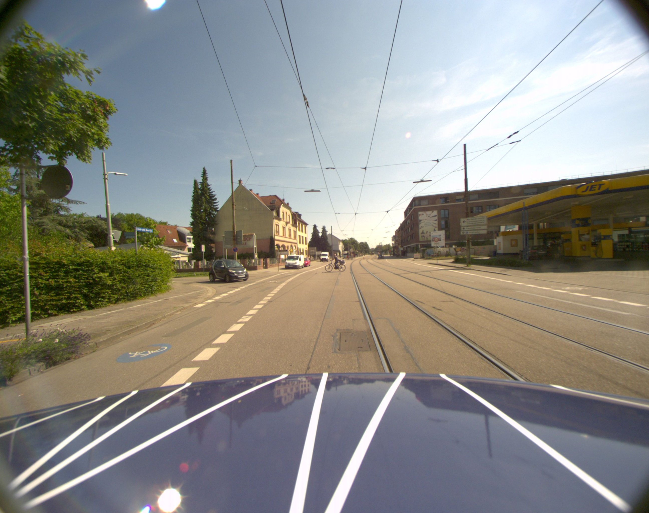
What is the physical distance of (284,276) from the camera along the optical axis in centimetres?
1914

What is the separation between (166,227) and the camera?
61814 mm

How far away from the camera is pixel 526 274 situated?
46.6 feet

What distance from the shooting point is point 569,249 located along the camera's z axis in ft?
73.0

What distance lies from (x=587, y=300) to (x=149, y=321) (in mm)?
13019

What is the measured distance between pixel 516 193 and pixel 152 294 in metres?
76.5

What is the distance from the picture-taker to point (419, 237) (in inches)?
2586

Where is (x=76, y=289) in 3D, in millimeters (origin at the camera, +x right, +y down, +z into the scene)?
(-7564, 912, 6911)

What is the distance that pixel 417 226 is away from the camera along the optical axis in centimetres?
6572

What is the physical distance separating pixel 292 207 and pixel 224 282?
39507 mm

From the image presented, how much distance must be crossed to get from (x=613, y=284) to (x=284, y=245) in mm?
45279

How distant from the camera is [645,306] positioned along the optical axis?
6125 millimetres

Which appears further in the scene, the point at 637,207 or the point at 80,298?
the point at 637,207

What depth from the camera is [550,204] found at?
17095 mm

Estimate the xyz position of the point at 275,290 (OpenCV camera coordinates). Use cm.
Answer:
(-250, 158, 1133)

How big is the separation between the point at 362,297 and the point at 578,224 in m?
23.5

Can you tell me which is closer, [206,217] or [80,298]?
[80,298]

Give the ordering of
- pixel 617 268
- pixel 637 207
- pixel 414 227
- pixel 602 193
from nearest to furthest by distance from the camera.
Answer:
1. pixel 617 268
2. pixel 602 193
3. pixel 637 207
4. pixel 414 227

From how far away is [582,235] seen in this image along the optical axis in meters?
19.6

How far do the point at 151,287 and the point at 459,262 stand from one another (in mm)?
30310

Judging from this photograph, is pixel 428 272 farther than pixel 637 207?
No

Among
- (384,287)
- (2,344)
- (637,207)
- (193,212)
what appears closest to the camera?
(2,344)

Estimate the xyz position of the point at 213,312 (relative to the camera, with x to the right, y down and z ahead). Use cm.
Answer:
(-359, 171, 729)
